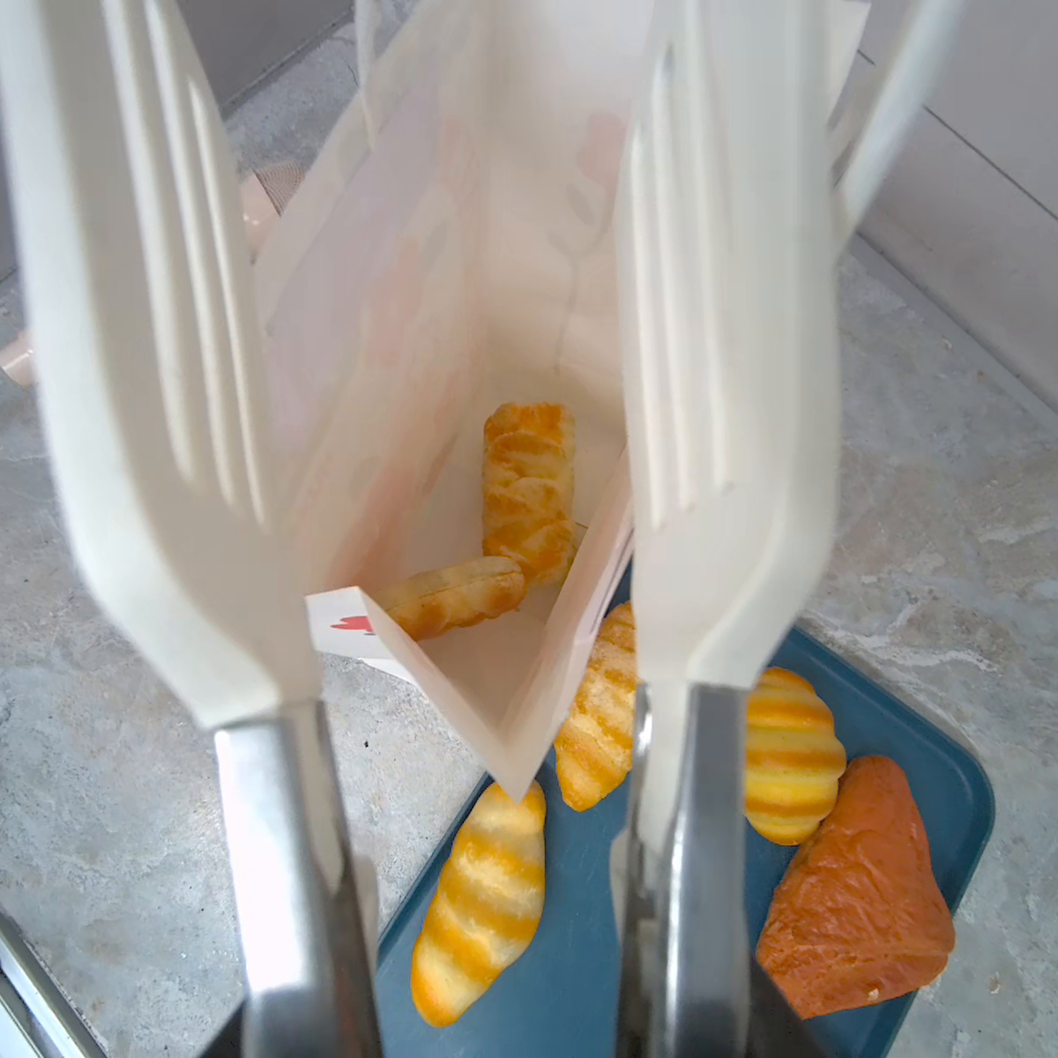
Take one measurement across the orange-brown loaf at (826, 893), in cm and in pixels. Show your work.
True size ≈ 9.2 cm
Edges: (769, 911), (929, 862)
Apparent size = sqrt((929 - 769)^2 + (911 - 862)^2) = 167 px
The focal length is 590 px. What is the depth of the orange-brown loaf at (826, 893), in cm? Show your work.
Distance from the camera = focal length * true size / apparent size = 590 * 9.2 / 167 = 32.5 cm
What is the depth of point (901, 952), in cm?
32.1
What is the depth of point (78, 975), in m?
0.354
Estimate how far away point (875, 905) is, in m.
0.320
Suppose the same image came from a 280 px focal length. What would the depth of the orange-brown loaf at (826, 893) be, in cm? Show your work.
Distance from the camera = focal length * true size / apparent size = 280 * 9.2 / 167 = 15.4 cm
